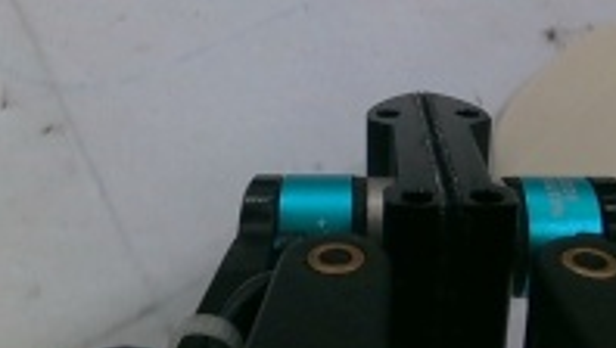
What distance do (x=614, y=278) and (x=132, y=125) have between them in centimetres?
10.9

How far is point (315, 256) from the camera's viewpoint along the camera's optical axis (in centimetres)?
7.0

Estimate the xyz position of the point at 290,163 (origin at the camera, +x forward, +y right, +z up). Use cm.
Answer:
(14.1, -0.3, 0.2)

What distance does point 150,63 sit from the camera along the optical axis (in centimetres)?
15.6

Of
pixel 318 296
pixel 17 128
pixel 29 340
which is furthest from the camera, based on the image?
pixel 17 128

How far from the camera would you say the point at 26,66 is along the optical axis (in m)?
0.156

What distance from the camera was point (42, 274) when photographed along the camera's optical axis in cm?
13.1

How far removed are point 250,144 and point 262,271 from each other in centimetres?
6.9

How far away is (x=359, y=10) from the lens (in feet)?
0.530

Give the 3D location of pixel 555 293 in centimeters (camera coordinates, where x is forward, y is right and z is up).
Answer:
(6.4, 2.4, -1.1)

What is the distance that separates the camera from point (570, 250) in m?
0.069

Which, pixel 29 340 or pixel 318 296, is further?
pixel 29 340

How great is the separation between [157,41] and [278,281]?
10.6 centimetres

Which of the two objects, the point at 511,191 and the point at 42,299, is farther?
the point at 42,299

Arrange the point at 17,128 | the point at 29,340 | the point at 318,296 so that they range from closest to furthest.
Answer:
the point at 318,296
the point at 29,340
the point at 17,128

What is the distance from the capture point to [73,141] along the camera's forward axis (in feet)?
0.479

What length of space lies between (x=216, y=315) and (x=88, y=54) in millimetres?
105

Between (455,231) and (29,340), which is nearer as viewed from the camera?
(455,231)

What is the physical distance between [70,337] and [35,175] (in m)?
0.036

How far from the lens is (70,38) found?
16.0cm

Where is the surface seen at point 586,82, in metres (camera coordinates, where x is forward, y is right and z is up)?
(0.149, 0.064, 0.021)

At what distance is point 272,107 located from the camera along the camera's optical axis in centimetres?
14.9
